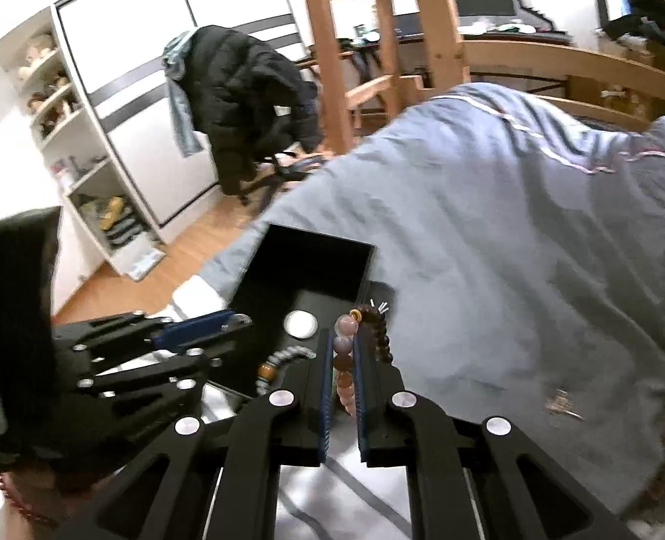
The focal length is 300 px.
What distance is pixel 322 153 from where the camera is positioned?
6.897 ft

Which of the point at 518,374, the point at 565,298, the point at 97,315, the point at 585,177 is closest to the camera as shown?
the point at 518,374

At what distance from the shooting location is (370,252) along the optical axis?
296mm

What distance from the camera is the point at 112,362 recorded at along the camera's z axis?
0.143m

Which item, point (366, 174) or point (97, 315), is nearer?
point (366, 174)

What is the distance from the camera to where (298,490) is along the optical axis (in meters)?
0.207

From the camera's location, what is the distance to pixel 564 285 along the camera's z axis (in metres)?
0.249

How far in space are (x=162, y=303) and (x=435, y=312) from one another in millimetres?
1499

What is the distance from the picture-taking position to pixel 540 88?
1.251m

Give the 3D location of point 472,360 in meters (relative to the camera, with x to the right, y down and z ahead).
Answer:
(0.124, 0.081, 0.242)

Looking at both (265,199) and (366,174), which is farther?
(265,199)

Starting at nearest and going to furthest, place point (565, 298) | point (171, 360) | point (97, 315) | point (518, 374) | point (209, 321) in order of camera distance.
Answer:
1. point (171, 360)
2. point (209, 321)
3. point (518, 374)
4. point (565, 298)
5. point (97, 315)

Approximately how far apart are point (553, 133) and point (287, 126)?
4.088 feet

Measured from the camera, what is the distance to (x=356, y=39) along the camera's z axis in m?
1.477

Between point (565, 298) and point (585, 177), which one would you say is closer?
point (565, 298)

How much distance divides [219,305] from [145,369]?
0.693 feet

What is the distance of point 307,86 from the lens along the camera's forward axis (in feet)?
3.985

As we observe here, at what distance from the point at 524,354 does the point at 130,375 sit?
11.55 inches

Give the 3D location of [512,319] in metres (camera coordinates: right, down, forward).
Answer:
(0.173, 0.049, 0.254)

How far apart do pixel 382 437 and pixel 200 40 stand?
4.976 ft

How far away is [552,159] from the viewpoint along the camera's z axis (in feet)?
1.243

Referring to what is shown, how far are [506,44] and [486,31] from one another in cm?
87.8

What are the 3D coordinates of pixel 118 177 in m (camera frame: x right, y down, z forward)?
(-1.395, -0.594, 1.551)
